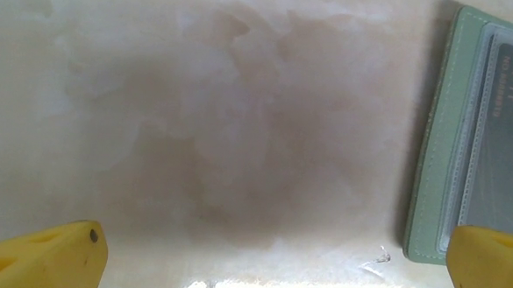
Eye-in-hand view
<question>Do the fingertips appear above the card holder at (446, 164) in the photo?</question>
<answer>No.</answer>
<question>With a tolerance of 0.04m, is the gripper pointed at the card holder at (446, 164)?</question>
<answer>no</answer>
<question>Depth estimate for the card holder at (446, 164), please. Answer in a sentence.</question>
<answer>The camera is separated from the card holder at (446, 164) by 0.136m.</answer>
